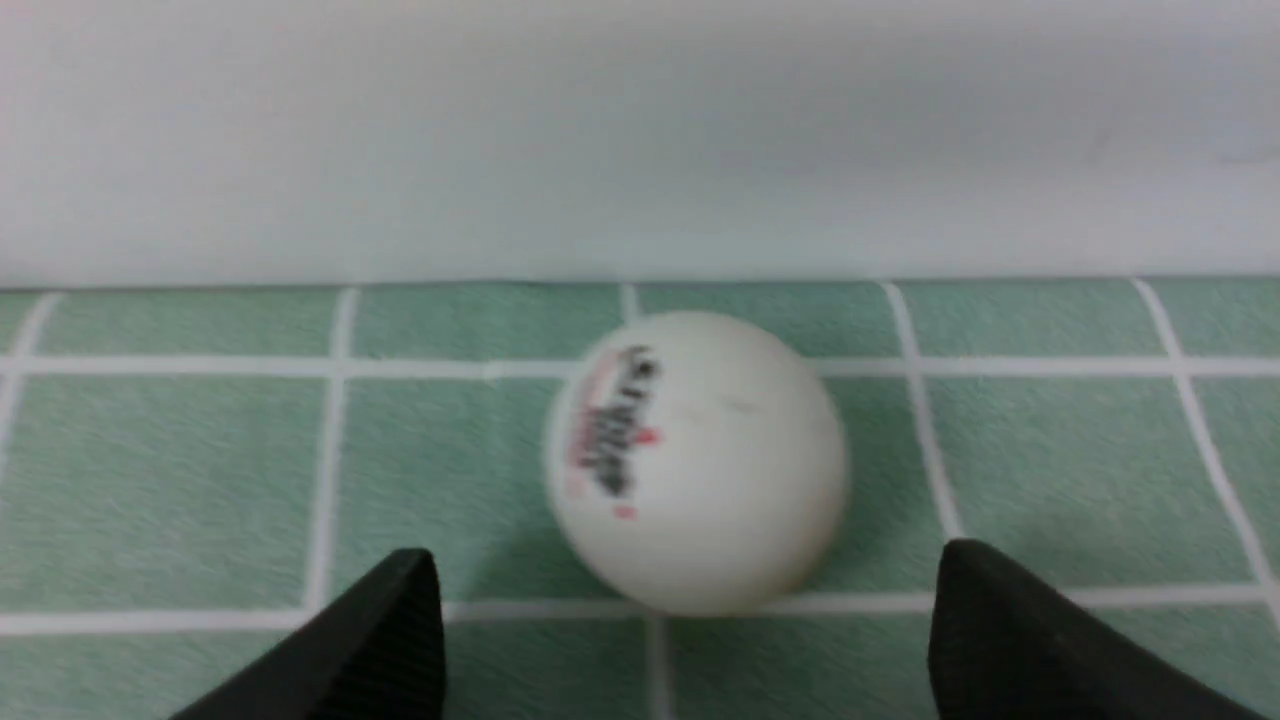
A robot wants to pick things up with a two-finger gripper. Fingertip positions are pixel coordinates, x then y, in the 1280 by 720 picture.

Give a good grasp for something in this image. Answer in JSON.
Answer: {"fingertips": [[475, 436], [895, 565]]}

